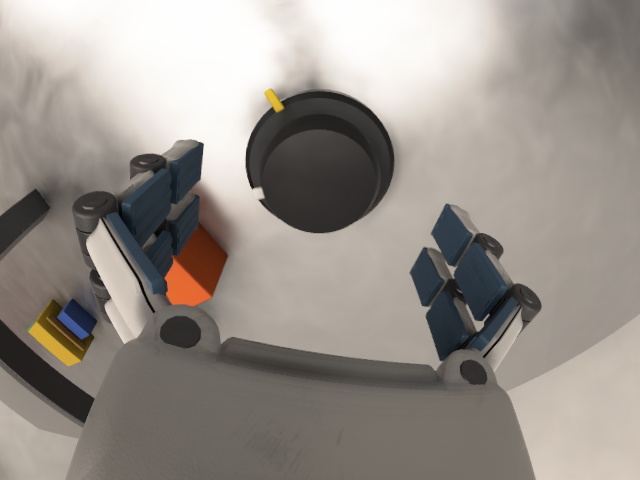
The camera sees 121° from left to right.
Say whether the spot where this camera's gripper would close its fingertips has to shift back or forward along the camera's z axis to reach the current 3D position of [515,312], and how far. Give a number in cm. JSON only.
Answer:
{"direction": "back", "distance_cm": 6.6}

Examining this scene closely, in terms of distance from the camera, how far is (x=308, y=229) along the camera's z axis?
19.4 centimetres

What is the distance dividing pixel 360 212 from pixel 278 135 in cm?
6.8

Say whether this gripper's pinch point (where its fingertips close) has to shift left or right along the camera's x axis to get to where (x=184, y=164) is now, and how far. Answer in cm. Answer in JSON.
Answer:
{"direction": "left", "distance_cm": 5.3}

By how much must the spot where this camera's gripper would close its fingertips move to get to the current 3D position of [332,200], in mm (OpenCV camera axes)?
(8, -10, 29)

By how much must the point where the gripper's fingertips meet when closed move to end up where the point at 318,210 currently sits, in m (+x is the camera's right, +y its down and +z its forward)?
(0.000, -0.005, 0.033)

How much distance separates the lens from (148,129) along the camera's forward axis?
0.198m

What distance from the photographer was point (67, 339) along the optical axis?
31.5cm

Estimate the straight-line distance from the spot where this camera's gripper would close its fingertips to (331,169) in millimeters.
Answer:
33

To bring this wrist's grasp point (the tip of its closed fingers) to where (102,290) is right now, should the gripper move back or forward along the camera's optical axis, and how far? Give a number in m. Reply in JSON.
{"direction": "back", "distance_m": 0.067}

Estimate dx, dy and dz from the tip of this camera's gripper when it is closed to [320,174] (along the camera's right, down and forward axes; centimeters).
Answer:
(0.1, -2.4, 1.9)

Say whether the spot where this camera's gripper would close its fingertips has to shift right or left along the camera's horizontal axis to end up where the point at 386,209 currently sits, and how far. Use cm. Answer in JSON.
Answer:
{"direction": "right", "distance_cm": 5.4}

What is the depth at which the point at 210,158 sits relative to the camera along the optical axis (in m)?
0.214

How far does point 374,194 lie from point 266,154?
0.069 metres

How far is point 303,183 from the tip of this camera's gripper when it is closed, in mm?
31

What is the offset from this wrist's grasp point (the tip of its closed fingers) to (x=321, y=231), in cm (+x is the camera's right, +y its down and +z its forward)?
(0.2, 0.8, 4.7)

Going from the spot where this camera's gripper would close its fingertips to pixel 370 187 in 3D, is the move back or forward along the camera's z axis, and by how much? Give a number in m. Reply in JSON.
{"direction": "forward", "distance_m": 0.028}

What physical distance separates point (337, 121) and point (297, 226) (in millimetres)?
70

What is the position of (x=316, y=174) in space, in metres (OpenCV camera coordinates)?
(-0.002, -0.037, 0.168)

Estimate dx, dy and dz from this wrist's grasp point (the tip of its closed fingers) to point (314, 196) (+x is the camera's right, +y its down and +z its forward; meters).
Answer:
(-0.003, -0.012, 0.027)
